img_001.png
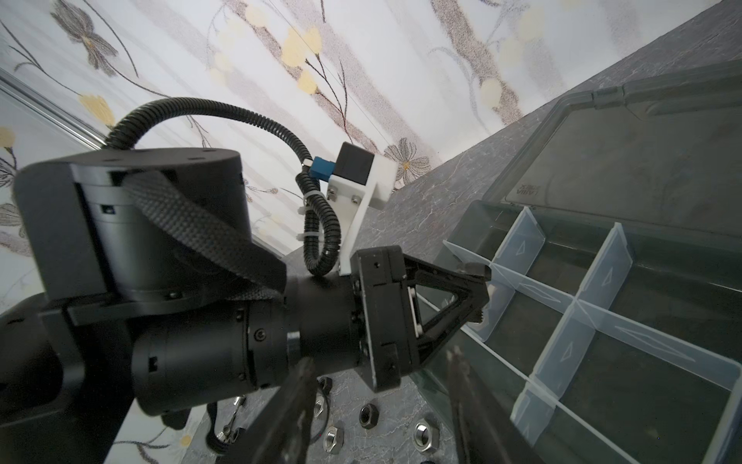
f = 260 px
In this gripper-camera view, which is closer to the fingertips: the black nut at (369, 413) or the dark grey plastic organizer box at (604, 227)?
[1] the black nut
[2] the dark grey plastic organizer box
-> 2
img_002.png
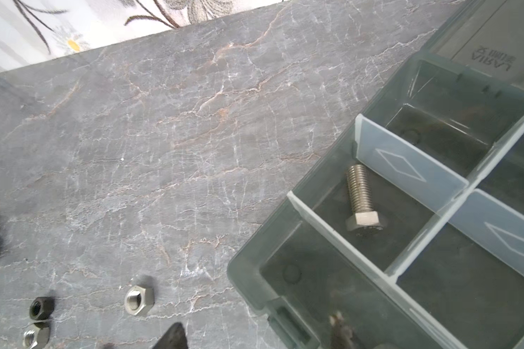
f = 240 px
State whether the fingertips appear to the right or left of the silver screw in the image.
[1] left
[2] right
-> 1
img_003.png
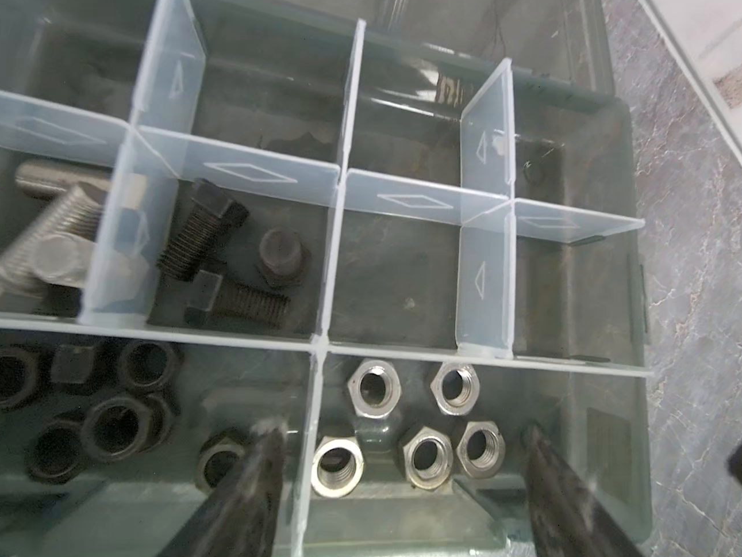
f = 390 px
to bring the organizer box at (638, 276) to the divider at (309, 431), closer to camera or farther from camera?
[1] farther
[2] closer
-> 2
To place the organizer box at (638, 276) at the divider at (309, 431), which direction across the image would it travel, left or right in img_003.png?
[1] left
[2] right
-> 1
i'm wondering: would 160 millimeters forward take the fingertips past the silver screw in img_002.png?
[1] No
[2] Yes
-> 2
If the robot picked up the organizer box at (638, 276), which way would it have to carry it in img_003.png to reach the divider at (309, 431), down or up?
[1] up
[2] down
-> 2
